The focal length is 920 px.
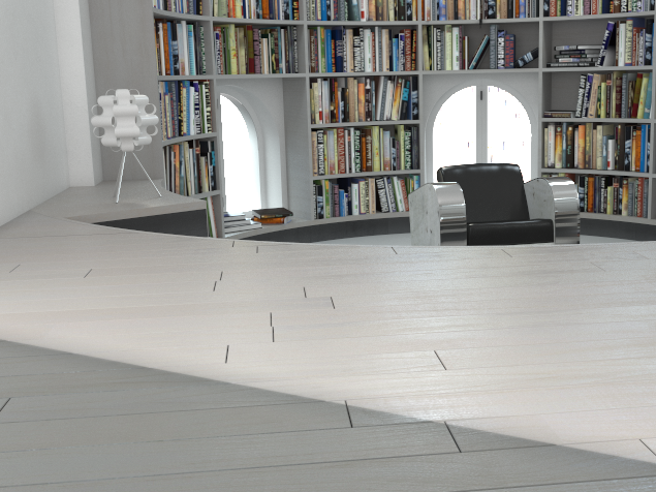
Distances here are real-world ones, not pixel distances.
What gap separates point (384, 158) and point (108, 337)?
5.33 metres

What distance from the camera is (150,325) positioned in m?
2.18

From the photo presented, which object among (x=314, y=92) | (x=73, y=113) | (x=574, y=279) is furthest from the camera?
(x=314, y=92)

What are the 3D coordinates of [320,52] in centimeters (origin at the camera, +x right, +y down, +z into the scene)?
(-5, -147, 698)

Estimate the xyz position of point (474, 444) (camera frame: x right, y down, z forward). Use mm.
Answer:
(227, 308, 1404)

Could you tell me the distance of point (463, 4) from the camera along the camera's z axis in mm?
7069

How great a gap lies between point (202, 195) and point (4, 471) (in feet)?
15.8

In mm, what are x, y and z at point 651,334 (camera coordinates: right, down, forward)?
(702, 192, 1944)

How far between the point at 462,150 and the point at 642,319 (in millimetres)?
30485

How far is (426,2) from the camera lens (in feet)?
23.1

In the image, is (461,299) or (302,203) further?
(302,203)

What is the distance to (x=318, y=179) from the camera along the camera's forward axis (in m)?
7.04

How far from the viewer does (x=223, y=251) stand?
3.08 metres

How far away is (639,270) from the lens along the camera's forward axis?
2571mm

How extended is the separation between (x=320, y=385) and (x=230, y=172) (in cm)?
2650

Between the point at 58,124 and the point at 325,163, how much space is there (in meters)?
2.59

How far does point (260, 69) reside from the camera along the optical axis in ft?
22.0

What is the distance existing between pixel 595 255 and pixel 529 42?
4.84 meters

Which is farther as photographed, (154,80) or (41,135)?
(154,80)

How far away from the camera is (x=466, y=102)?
31.9 m

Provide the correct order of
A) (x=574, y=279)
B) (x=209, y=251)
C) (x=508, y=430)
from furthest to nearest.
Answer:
(x=209, y=251) > (x=574, y=279) > (x=508, y=430)

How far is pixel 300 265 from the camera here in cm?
281

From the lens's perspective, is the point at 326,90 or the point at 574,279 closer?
the point at 574,279
